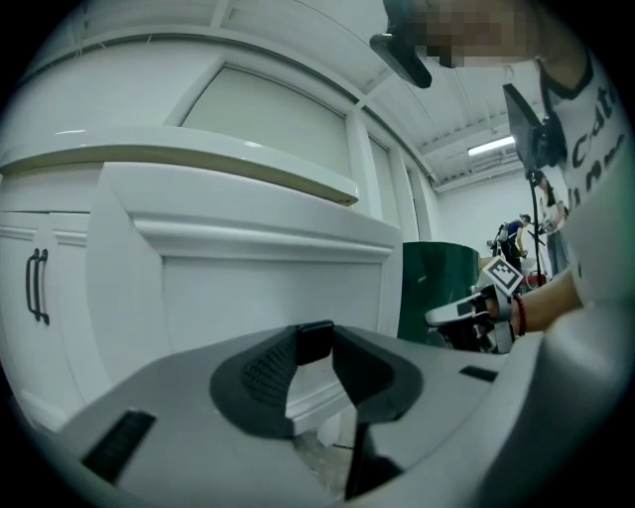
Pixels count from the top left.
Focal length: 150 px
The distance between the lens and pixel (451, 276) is 0.578 m.
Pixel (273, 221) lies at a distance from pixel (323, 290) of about 0.070 m.
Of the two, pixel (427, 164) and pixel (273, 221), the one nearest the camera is pixel (273, 221).
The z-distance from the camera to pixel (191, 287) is 0.080 m.
